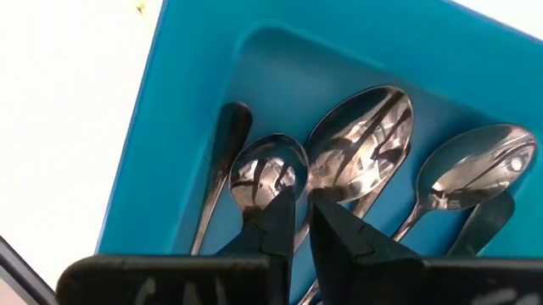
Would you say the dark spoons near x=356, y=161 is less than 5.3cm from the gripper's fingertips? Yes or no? Yes
